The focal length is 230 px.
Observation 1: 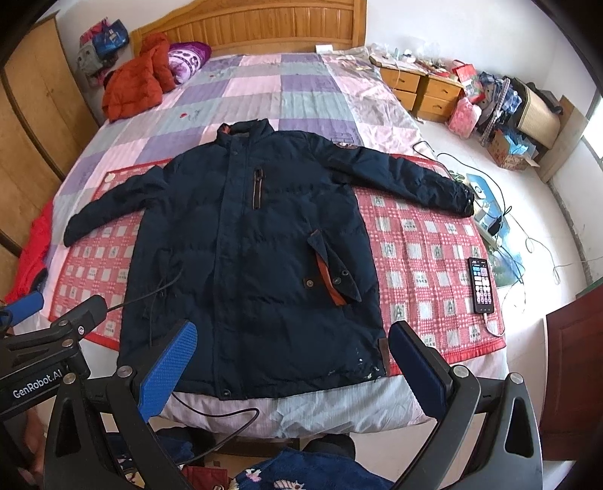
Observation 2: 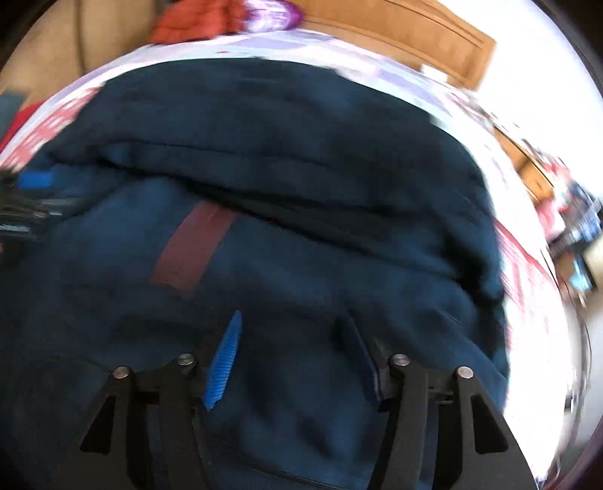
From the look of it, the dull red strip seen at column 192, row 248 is 14.2 cm from the camera.
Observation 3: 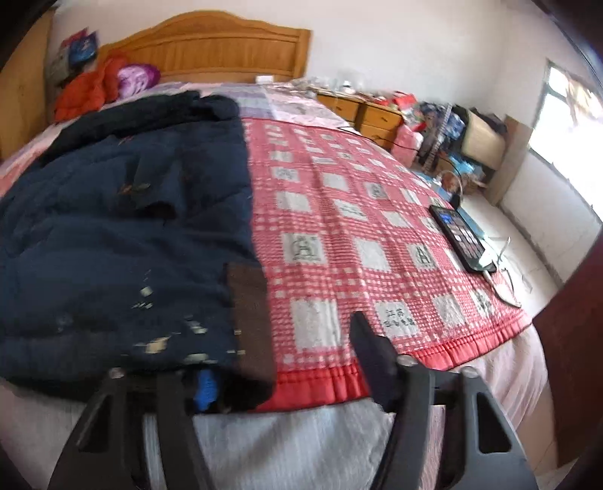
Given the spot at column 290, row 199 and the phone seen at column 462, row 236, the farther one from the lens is the phone seen at column 462, row 236.
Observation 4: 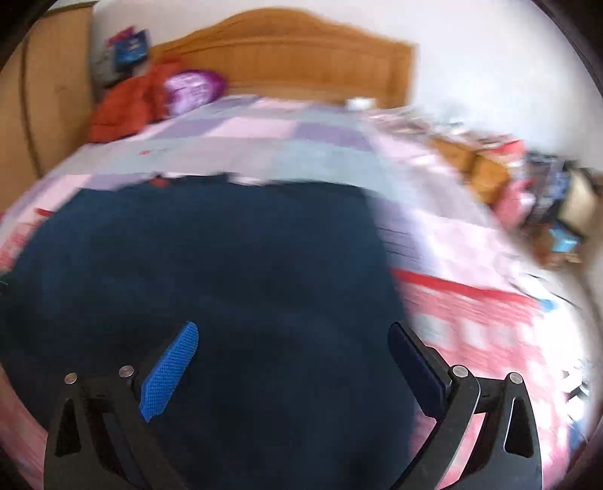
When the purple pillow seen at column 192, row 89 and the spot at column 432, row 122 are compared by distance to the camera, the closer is the purple pillow seen at column 192, row 89.
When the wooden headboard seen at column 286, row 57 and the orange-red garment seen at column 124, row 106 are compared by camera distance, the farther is the wooden headboard.
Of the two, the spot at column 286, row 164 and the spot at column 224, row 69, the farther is the spot at column 224, row 69.
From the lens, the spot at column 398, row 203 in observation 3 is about 35.1 cm away.
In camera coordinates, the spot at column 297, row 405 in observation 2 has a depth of 10.1 cm.
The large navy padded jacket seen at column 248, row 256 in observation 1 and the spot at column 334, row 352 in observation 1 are 28.0 cm apart.
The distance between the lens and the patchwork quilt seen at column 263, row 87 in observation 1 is 101.1 cm.
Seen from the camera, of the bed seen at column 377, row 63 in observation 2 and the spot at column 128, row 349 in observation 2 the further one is the bed seen at column 377, row 63 in observation 2.
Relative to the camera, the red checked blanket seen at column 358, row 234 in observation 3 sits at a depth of 26.1 cm.
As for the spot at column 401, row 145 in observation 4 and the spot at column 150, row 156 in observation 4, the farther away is the spot at column 401, row 145 in observation 4.
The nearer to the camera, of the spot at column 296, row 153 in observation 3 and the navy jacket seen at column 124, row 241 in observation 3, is the navy jacket seen at column 124, row 241 in observation 3.
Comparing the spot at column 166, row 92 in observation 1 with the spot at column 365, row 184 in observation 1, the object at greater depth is the spot at column 166, row 92 in observation 1.
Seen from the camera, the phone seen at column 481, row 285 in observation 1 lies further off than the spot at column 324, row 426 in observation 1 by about 12.6 cm.
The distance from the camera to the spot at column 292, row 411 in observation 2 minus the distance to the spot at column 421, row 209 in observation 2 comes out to -5.0 cm.
